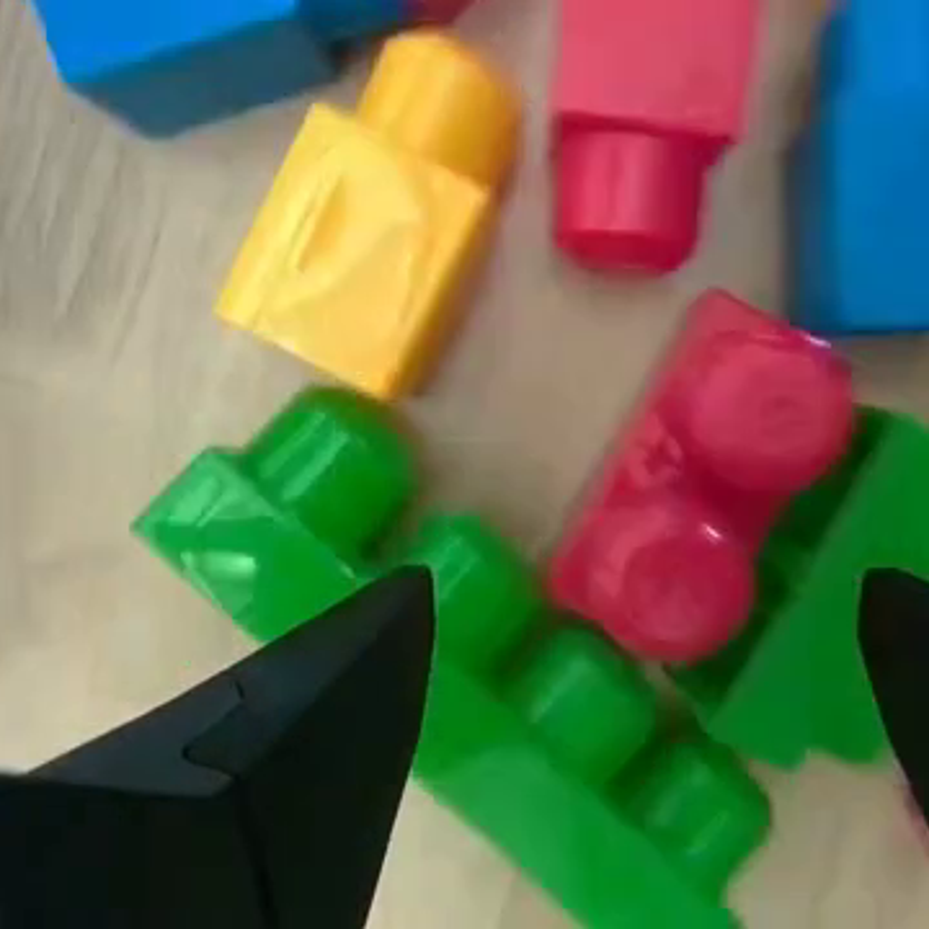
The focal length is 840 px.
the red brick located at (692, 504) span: 0.056 m
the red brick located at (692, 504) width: 0.029 m
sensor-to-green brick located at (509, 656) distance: 0.147 m
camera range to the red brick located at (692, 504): 0.133 m
